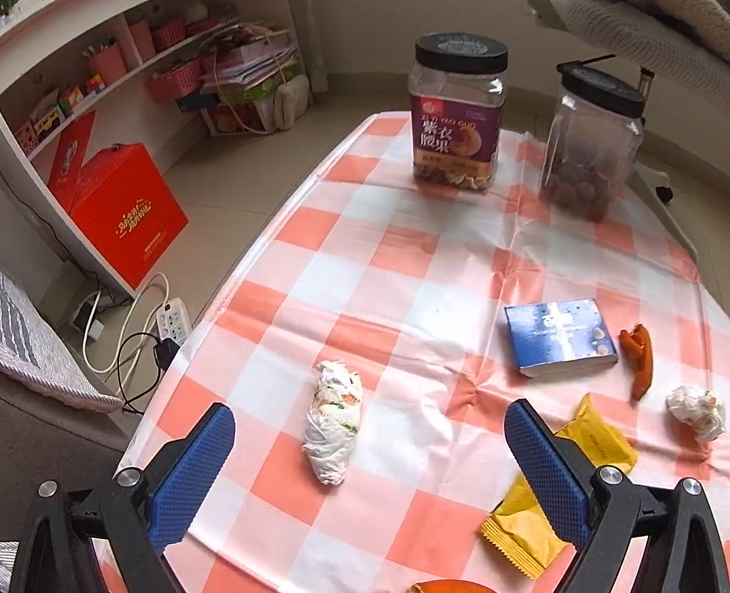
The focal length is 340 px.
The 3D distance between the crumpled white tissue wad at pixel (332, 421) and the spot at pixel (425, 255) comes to 18.0 cm.
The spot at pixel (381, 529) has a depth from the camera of 18.9 cm.
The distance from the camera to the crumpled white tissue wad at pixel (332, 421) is 21.1 cm.
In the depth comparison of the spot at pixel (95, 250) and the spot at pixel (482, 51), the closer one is the spot at pixel (482, 51).
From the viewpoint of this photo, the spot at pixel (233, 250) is 75.7 cm away.
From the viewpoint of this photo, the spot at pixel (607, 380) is 22.1 cm away.
